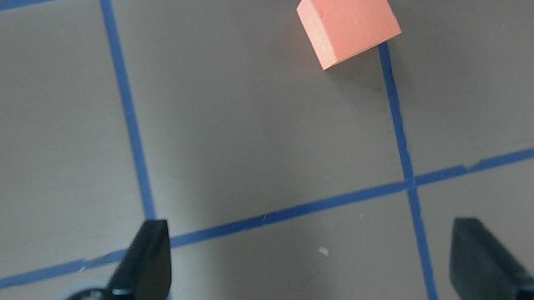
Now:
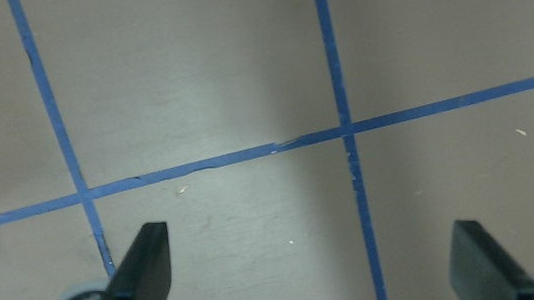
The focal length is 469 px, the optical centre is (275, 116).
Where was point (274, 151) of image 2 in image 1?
[86, 264]
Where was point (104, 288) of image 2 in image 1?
on the gripper
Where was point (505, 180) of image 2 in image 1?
[315, 296]
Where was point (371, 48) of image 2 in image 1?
[181, 166]
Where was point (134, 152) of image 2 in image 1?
out of view
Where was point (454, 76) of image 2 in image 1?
[259, 194]
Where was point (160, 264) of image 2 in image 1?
on the gripper
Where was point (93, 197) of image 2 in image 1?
out of view
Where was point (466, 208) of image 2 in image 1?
out of view
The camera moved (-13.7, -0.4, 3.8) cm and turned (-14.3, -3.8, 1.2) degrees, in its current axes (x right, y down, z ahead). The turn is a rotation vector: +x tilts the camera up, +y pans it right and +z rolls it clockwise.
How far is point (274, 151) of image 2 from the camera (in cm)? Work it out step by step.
In image 1: (86, 264)
Lens distortion: small
Without the rotation = (86, 264) rotated by (14.3, 3.8, -1.2) degrees = (131, 144)
Shift in x = 131 − 274 = -143 px
Pixels from centre = 131 − 275 = -144 px
Depth = (focal length × move right − pixels from centre × move ahead) ÷ shift = (469 × (-13.7) − (-144) × 3.8) ÷ (-143) = (-6425.3 − (-547.2)) ÷ (-143) = -5878.1 ÷ (-143) = 41.1 cm
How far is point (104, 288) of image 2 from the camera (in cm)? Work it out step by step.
In image 1: it moves with the camera, so can't triangulate
Depth ≈ 11.0 cm
